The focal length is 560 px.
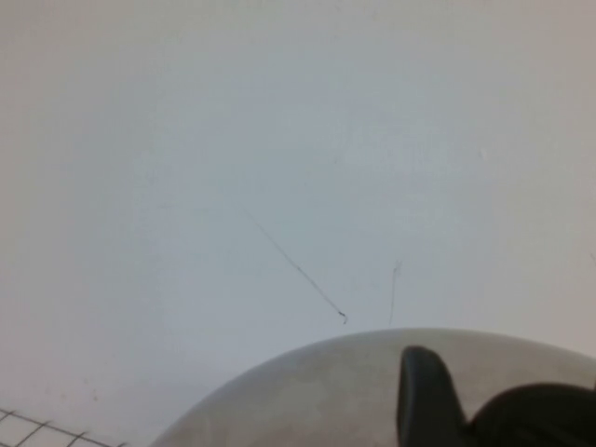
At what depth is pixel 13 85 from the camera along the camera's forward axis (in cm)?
46.0

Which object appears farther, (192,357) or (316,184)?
(192,357)

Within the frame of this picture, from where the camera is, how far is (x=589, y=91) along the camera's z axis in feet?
1.165

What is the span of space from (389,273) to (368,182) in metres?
0.072

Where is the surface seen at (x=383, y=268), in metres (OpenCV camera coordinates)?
(0.066, 0.025, 0.429)

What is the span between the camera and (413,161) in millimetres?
397

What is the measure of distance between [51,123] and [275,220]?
0.200m

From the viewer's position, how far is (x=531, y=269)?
0.397 metres

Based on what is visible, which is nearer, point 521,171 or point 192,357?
point 521,171

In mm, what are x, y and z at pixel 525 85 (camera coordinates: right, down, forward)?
(146, -96, 363)

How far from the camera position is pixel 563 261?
0.388m

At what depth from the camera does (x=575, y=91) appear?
0.357 metres

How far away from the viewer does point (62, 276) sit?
0.512 metres

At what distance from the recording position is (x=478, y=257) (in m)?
0.406

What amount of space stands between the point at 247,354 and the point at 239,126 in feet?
0.642

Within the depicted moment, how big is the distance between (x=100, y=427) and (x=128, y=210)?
225 mm

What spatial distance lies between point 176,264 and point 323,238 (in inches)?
5.18

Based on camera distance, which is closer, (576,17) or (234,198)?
(576,17)

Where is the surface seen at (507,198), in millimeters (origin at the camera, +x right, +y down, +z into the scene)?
(144, -25, 387)

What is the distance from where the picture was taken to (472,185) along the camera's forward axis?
1.284 feet

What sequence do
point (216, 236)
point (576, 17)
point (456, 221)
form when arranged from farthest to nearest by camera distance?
point (216, 236)
point (456, 221)
point (576, 17)

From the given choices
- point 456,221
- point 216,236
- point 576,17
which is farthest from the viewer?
point 216,236

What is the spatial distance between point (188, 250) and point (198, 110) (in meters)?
0.117
